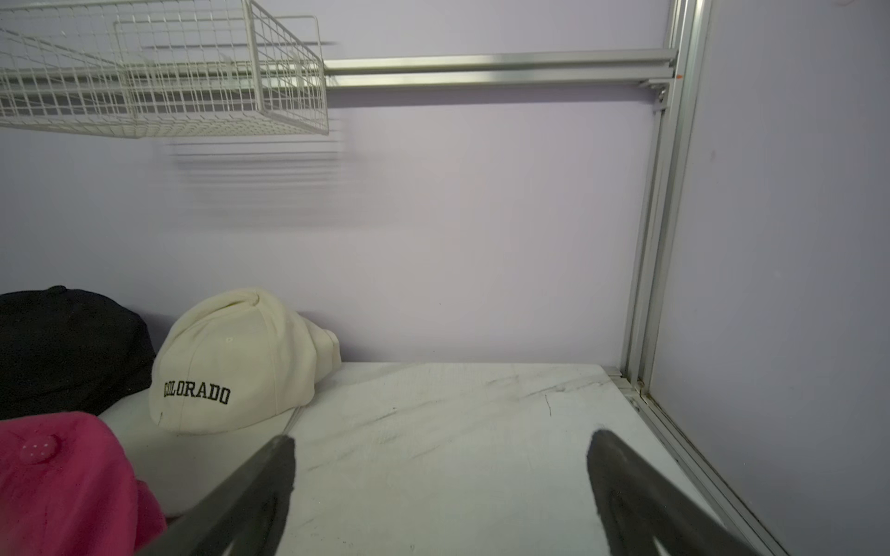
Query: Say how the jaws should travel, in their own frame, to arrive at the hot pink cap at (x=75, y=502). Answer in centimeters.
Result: left by 22.8 cm; down by 12.0 cm; forward by 5.0 cm
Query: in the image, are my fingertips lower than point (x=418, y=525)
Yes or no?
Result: no
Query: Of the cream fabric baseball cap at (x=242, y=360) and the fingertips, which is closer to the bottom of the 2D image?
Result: the fingertips
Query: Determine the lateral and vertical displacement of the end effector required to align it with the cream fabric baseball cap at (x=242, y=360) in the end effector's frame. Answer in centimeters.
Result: left by 21.9 cm; down by 14.6 cm
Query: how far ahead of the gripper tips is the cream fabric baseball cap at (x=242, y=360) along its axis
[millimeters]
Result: approx. 201 mm
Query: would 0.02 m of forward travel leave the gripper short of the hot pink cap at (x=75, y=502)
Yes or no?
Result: yes
